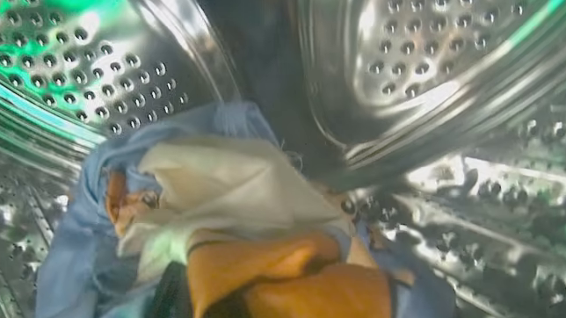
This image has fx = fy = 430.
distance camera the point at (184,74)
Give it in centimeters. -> 31.3 centimeters
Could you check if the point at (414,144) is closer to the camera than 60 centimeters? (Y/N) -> Y
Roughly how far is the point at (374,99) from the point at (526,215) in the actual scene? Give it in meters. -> 0.119 meters
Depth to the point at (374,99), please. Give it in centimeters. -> 32.5 centimeters
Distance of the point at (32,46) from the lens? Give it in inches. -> 11.2 inches
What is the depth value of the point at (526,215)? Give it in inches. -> 10.8 inches
